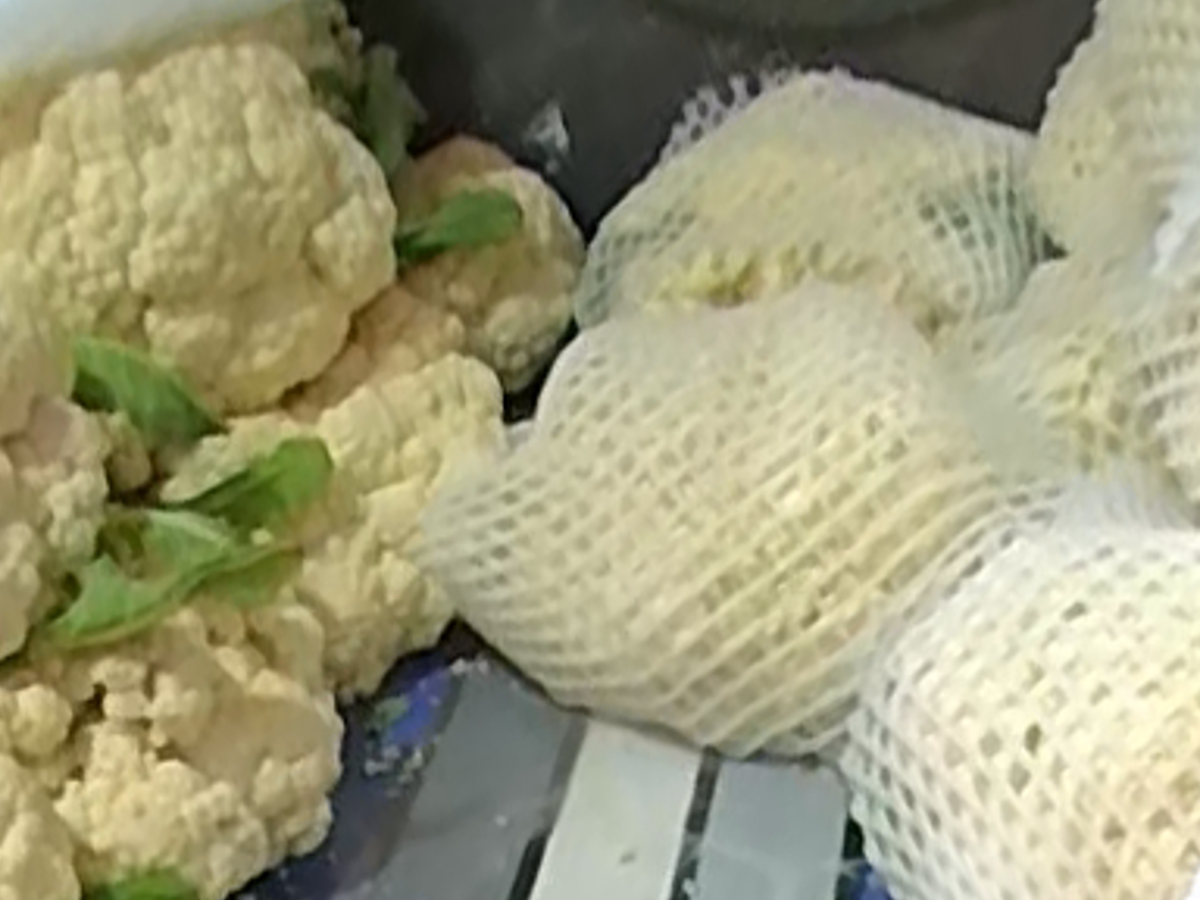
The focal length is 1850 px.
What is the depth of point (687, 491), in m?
0.654
